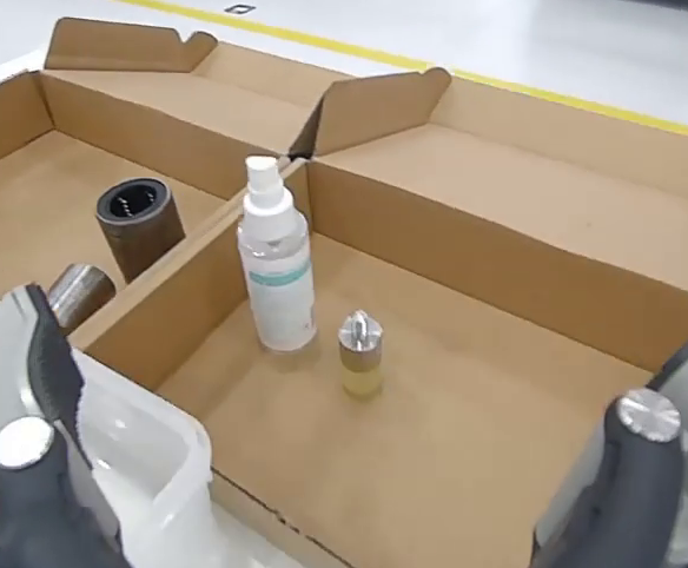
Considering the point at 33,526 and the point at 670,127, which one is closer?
the point at 33,526

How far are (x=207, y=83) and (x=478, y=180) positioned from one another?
1.288ft

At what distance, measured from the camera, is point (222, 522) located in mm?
300

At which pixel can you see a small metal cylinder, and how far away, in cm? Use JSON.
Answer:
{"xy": [80, 292], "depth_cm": 36.1}

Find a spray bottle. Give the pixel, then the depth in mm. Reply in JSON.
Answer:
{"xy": [275, 273], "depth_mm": 314}

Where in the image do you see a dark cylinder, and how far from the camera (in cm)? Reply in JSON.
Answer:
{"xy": [140, 228], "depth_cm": 36.9}

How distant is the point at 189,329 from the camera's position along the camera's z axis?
1.195 feet

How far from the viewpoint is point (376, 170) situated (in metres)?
0.40

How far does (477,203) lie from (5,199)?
40.9 centimetres

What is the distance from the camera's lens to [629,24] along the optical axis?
83.00 inches

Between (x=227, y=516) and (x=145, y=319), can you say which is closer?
(x=227, y=516)

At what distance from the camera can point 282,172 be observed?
1.303 ft

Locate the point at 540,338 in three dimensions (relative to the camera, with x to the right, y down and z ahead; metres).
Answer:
(0.127, 0.037, 0.367)

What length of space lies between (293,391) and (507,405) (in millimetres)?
129

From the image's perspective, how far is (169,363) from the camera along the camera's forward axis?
1.182 ft

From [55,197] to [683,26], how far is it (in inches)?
95.85

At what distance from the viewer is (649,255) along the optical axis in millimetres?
340

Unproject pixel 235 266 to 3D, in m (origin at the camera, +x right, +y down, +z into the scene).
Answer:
(-0.074, -0.011, 0.380)

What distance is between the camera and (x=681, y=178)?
0.46 metres

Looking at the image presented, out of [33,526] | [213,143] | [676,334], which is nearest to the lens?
[33,526]
